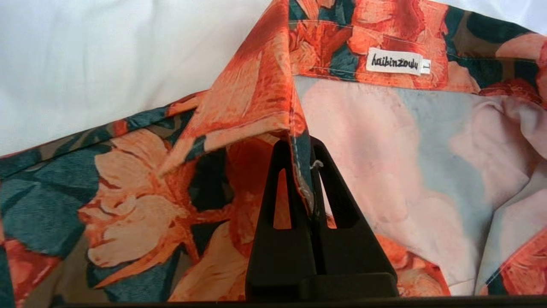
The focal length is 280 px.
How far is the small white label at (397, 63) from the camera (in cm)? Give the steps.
Actual size ≈ 1.4 cm
Opposite edges: (397, 73), (399, 51)
Size in the image = √((399 − 397)² + (73 − 51)²) = 22 px
Distance = focal length × actual size / size in the image = 280 × 1.4 / 22 = 17.8 cm
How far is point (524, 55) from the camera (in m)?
0.192
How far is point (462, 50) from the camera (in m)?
0.202
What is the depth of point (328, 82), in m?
0.178
